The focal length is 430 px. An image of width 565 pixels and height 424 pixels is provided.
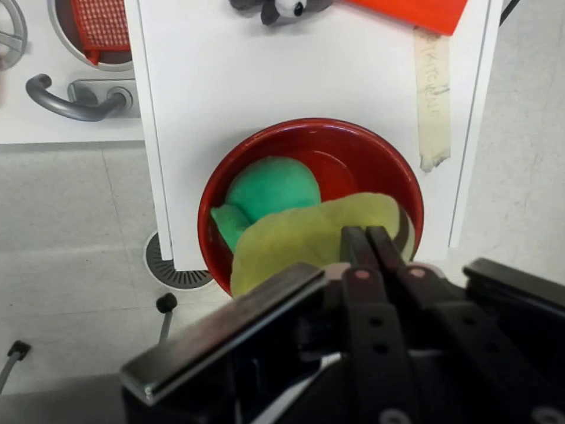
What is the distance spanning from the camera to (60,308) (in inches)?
52.28

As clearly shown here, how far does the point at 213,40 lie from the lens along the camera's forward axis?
0.299 meters

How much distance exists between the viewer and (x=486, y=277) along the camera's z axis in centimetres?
12.1

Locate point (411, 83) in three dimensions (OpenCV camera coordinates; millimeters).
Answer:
(96, -95, 318)

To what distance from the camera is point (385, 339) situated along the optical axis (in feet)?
0.300

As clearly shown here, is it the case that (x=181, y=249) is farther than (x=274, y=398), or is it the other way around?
(x=181, y=249)

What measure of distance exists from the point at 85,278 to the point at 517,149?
1316 millimetres

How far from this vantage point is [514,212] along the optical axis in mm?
1317

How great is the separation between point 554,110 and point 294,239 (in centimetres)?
129.7

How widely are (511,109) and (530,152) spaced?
0.152m

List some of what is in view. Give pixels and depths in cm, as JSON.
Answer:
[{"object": "green plush", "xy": [272, 185], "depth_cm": 28.3}]

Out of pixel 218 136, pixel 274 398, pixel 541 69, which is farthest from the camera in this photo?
pixel 541 69

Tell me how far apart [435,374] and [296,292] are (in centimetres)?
4.0

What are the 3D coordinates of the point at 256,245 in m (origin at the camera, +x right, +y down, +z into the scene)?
(-0.010, 0.014, 0.177)

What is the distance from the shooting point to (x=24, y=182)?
3.832 feet

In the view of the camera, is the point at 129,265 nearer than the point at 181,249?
No

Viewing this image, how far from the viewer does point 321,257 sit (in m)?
0.168

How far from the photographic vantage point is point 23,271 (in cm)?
127.5
